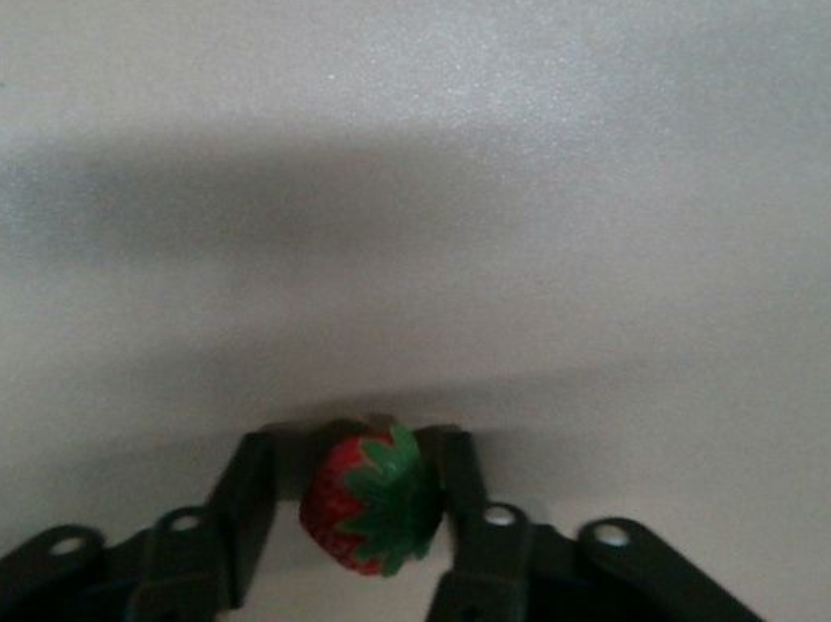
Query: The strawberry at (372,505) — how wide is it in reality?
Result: 3 cm
